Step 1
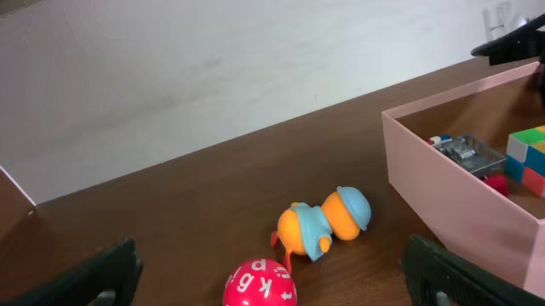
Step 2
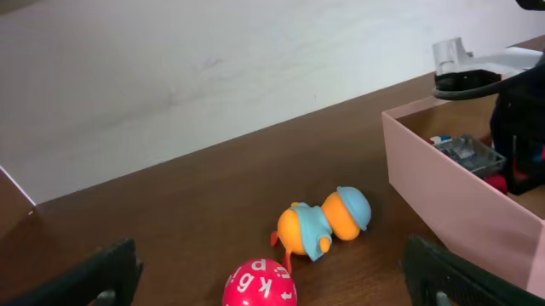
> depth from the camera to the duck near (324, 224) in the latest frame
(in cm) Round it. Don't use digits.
twenty-nine centimetres
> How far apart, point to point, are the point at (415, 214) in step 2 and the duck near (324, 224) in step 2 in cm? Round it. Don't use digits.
ten centimetres
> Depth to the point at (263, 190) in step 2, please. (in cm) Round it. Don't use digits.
forty-two centimetres
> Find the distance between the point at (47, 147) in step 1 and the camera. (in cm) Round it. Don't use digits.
fifty-nine centimetres
